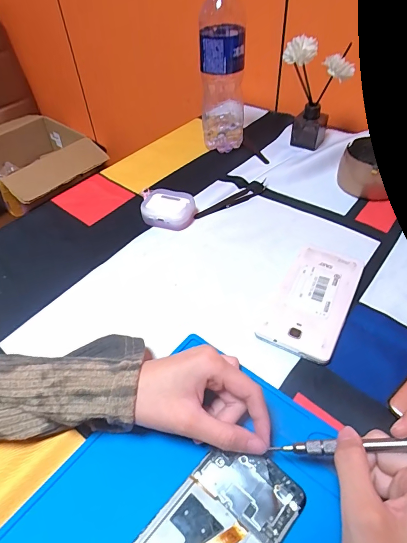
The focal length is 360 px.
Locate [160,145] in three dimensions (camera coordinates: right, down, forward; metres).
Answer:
(-0.074, -0.220, 0.632)

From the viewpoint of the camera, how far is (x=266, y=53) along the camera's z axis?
0.66 m

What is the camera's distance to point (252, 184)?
1.695ft

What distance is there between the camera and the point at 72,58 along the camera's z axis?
2.15 metres

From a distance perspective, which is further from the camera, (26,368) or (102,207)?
(102,207)

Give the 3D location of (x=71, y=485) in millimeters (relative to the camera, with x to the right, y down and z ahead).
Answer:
(-97, 158, 268)

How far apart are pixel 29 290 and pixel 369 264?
379mm

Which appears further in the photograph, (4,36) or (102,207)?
(4,36)

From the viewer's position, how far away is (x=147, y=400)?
25.8 cm

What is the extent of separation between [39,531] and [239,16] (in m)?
0.60

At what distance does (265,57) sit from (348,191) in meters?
0.34

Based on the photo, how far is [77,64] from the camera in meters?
2.17

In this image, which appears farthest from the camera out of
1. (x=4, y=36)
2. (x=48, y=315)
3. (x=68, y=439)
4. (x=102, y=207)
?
(x=4, y=36)

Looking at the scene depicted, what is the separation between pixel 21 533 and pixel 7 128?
1.19 meters

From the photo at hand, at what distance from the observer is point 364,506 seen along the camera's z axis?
18.9 cm

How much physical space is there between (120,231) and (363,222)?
0.31 metres

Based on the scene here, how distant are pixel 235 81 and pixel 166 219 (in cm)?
23.8

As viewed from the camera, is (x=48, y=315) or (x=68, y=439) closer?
(x=68, y=439)

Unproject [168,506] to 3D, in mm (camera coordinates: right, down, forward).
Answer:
(-24, 162, 250)

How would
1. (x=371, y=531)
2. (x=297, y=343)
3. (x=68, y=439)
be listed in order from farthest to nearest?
(x=297, y=343), (x=68, y=439), (x=371, y=531)

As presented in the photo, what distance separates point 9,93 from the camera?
44.61 inches

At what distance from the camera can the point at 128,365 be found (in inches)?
10.85

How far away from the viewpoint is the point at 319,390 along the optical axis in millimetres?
310
